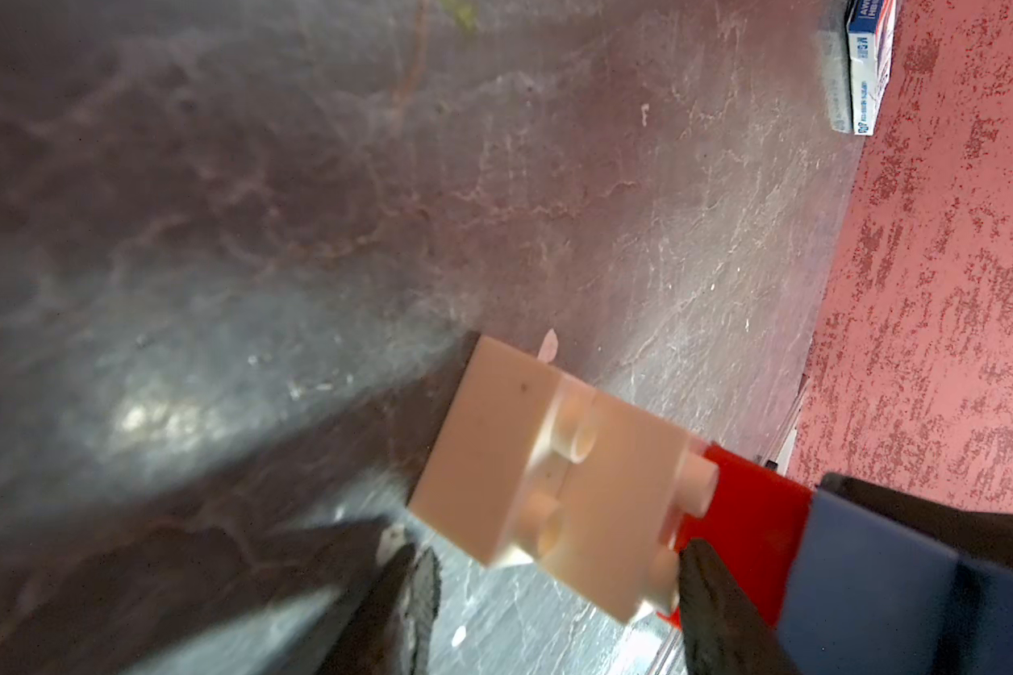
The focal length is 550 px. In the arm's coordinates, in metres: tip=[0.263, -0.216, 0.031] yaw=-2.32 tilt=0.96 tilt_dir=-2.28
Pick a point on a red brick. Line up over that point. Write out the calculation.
Red brick: at (748, 533)
Spot straight below the gripper: (554, 570)
Error right in the picture ≈ 0.018 m
Error up in the picture ≈ 0.009 m
Picture right, in the arm's axes = (cos(yaw), sin(yaw)) = (cos(-2.32), sin(-2.32)) = (-0.681, -0.732)
Picture up, in the arm's axes = (-sin(yaw), cos(yaw)) = (0.732, -0.681)
Move = error right × picture right + error up × picture up = 0.018 × (-0.681, -0.732) + 0.009 × (0.732, -0.681) = (-0.006, -0.019) m
Target = tip + move = (0.263, -0.216) + (-0.006, -0.019) = (0.257, -0.235) m
Distance to move = √((-0.006)² + (-0.019)²) = 0.01992 m
Lined up before moving (within 0.02 m)? 0.01992 < 0.02, so yes
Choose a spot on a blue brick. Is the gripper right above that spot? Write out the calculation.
Blue brick: at (916, 618)
Spot straight below the gripper: (554, 570)
Error right in the picture ≈ 0.013 m
Error up in the picture ≈ 0.014 m (as if seen from straight overhead; perspective puts the point's pixel below the landing spot)
Picture right, in the arm's axes = (cos(yaw), sin(yaw)) = (cos(-2.32), sin(-2.32)) = (-0.681, -0.732)
Picture up, in the arm's axes = (-sin(yaw), cos(yaw)) = (0.732, -0.681)
Move = error right × picture right + error up × picture up = 0.013 × (-0.681, -0.732) + 0.014 × (0.732, -0.681) = (0.001, -0.019) m
Target = tip + move = (0.263, -0.216) + (0.001, -0.019) = (0.264, -0.235) m
Distance to move = √(0.001² + (-0.019)²) = 0.019 m
Lined up (within 0.02 m)? 0.019 < 0.02, so yes
